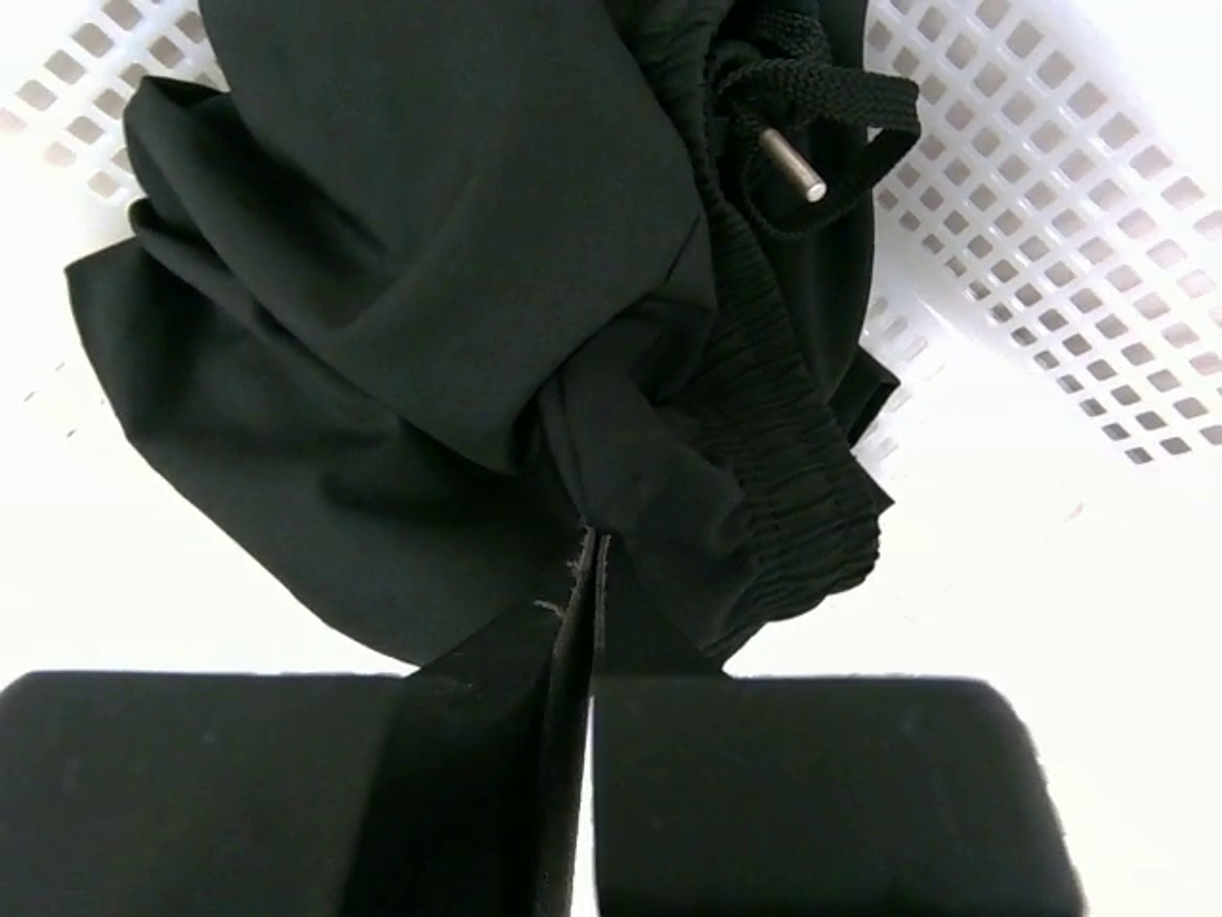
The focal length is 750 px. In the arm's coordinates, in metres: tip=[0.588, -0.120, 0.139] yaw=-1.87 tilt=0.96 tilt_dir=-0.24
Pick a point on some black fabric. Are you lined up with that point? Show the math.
Black fabric: pixel (443, 310)
Spot straight below the gripper: (643, 535)
Offset right in the picture ≈ -0.030 m
Offset up in the picture ≈ 0.046 m
Picture right, in the arm's axes = (cos(yaw), sin(yaw)) = (cos(-1.87), sin(-1.87)) = (-0.295, -0.956)
Picture up, in the arm's axes = (-sin(yaw), cos(yaw)) = (0.956, -0.295)
Move = offset right * picture right + offset up * picture up = -0.030 * (-0.295, -0.956) + 0.046 * (0.956, -0.295) = (0.053, 0.015) m
New position = tip + move = (0.588, -0.120) + (0.053, 0.015) = (0.641, -0.105) m
Distance to move = sqrt(0.053^2 + 0.015^2) = 0.055 m
Lined up (within 0.02 m)? 0.055 >= 0.02, so no
